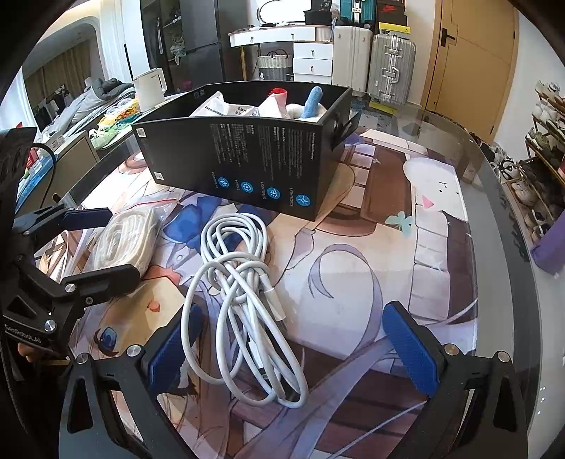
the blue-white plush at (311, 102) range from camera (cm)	14.9
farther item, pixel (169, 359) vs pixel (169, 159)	pixel (169, 159)
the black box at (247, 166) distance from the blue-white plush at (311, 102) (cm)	7.9
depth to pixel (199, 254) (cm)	14.0
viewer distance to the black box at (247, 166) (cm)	13.6
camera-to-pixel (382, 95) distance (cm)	133.5
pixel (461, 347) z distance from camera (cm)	9.6
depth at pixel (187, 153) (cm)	14.3
